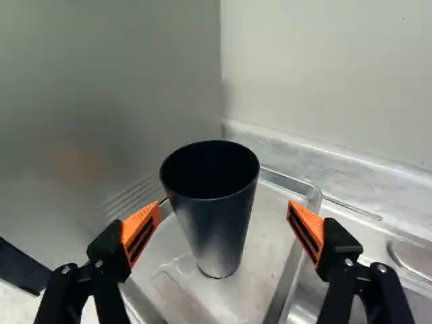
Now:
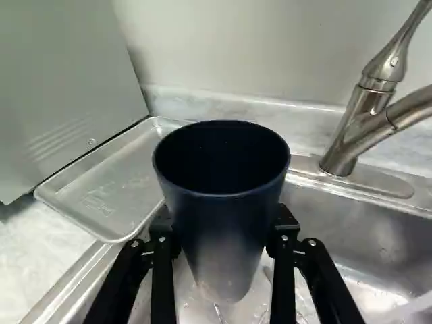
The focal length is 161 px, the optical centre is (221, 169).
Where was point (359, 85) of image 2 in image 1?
out of view
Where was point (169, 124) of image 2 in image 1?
hidden
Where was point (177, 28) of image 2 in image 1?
[287, 65]
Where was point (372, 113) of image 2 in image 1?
out of view
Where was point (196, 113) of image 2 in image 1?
[281, 161]
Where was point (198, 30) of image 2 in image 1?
[317, 70]
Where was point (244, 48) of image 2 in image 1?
[381, 101]
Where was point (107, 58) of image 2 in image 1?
[201, 95]
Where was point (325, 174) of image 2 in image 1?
out of view
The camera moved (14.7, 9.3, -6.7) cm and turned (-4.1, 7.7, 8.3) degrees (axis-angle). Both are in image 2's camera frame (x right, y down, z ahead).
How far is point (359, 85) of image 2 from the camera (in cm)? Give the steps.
Match in image 1: out of view, so can't triangulate
Depth ≈ 21.3 cm
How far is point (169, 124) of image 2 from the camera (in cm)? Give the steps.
Match in image 1: hidden, so can't triangulate
Depth ≈ 46.5 cm
